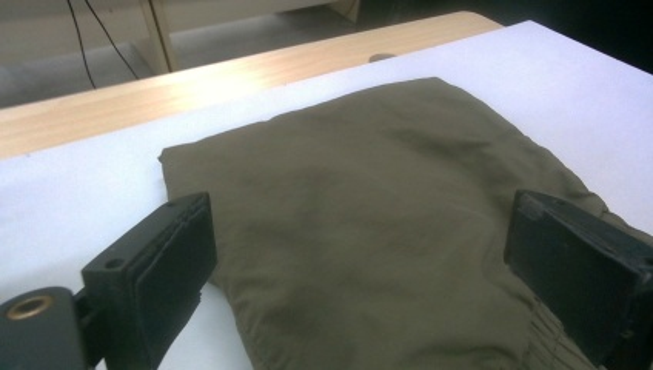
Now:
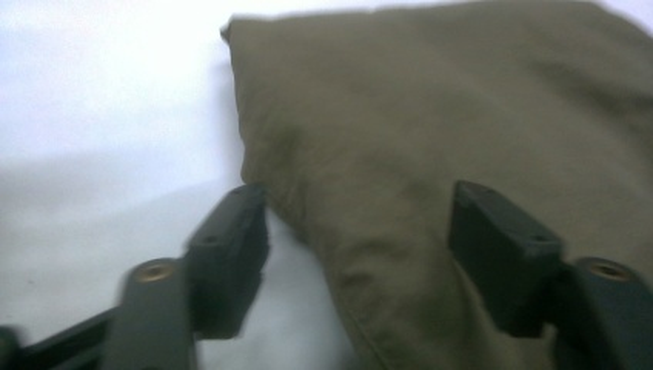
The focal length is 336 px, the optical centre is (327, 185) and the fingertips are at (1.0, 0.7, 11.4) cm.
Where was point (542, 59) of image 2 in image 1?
[397, 128]
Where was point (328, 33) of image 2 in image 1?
[230, 145]
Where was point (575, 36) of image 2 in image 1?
[420, 108]
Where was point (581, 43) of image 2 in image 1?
[424, 113]
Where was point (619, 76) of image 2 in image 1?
[452, 131]
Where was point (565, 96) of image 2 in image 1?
[418, 150]
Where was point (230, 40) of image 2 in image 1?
[163, 164]
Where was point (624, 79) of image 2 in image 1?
[455, 133]
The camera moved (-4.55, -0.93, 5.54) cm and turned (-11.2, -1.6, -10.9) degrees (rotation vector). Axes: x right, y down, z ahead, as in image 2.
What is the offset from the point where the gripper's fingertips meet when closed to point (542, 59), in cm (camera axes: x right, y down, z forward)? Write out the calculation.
In image 1: (397, 128)
Lens distortion: small
Corrected for the turn = (397, 128) rotated by (11.2, 1.6, 10.9) degrees = (427, 73)
Parallax in x = 427 − 542 = -115 px
Pixels from centre = 427 − 327 = 100 px
Depth = (focal length × move right − pixels from centre × move ahead) / parallax = (336 × (-4.55) − 100 × 5.54) / (-115) = (-1528.8 − 554) / (-115) = -2082.8 / (-115) = 18.1 cm
Right of the camera ≈ 11.8 cm
Down from the camera ≈ -6.9 cm
Offset = (right, down, depth) − fingertips = (11.8, -6.9, 18.1) − (1.0, 0.7, 11.4) = (10.8, -7.6, 6.7) cm
Is that point where the fingertips would close? no
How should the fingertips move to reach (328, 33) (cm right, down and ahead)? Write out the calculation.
In image 1: (230, 145)
Lens distortion: small
Corrected for the turn = (230, 145) rotated by (11.2, 1.6, 10.9) degrees = (252, 59)
Parallax in x = 252 − 328 = -76 px
Pixels from centre = 252 − 327 = -75 px
Depth = (focal length × move right − pixels from centre × move ahead) / parallax = (336 × (-4.55) − (-75) × 5.54) / (-76) = (-1528.8 − (-415.5)) / (-76) = -1113.3 / (-76) = 14.6 cm
Right of the camera = (x − centre x) × depth / focal length = (328 − 327) × 14.6 / 336 = 0.0 cm
Down from the camera = (y − centre y) × depth / focal length = (33 − 185) × 14.6 / 336 = -6.6 cm
Offset = (right, down, depth) − fingertips = (0.0, -6.6, 14.6) − (1.0, 0.7, 11.4) = (-1.0, -7.3, 3.2) cm
Is that point where the fingertips would close? no
